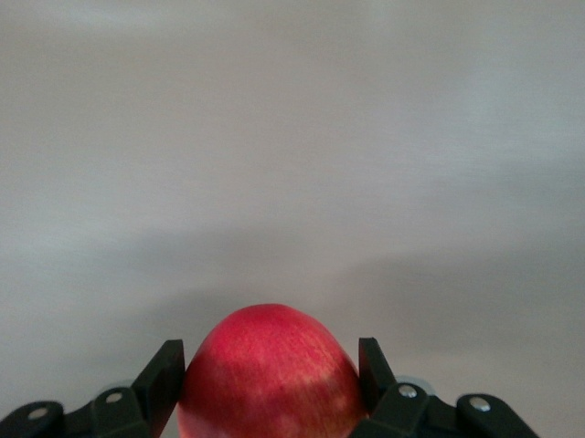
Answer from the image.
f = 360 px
Between the red fruit seen at 267,374 and the point at 38,33, the more distant from the lens is the point at 38,33.
The depth at the point at 78,263 is 29 centimeters.
The range from the camera to the point at 382,345 is 27 centimeters.
The Euclidean distance from the red fruit seen at 267,374 to the point at 97,64 measures 28 centimeters.
